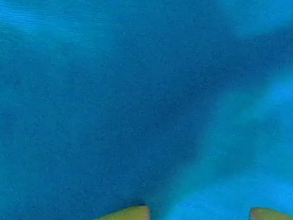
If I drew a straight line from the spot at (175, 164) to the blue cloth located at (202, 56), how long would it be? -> 3.6 cm.
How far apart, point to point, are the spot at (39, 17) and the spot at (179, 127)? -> 5.3 cm.
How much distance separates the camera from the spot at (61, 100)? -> 10.5 cm.
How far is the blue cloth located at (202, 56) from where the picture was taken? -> 10.0 cm.
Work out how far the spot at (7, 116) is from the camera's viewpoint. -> 10.6 cm.
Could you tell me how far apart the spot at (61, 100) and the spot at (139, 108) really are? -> 2.4 cm.
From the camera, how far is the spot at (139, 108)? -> 10.4 cm.
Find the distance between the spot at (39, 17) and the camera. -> 10.0 cm.
